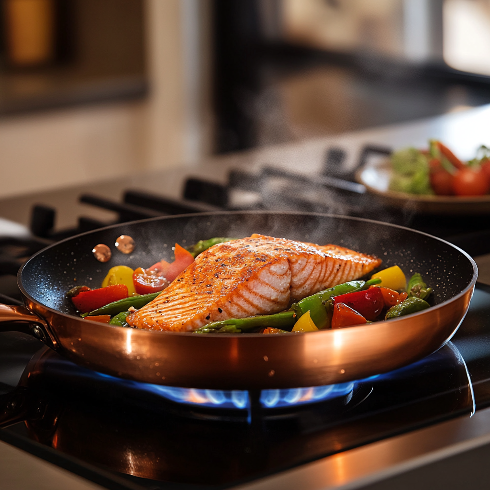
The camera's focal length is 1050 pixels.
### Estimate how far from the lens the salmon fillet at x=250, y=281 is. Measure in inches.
The camera is 24.9 inches from the salmon fillet at x=250, y=281.

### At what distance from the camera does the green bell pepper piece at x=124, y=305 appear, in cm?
It's 65.0 centimeters away.

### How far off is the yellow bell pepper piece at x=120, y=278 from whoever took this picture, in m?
About 0.694 meters from the camera.

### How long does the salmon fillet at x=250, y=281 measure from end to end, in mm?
Best guess, 161 millimeters.

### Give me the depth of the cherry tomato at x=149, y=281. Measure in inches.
Its depth is about 27.3 inches.

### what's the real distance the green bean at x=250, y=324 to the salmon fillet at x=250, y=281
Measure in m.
About 0.032 meters.

